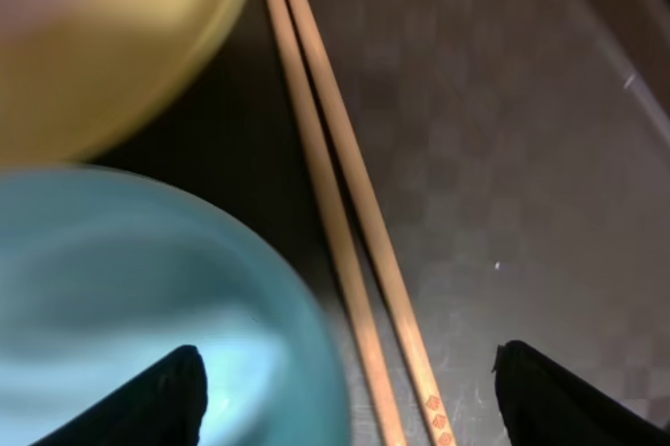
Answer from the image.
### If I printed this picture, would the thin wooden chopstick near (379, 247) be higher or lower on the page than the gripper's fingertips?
higher

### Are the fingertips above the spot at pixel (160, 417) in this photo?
yes

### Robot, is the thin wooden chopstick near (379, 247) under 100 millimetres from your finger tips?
yes

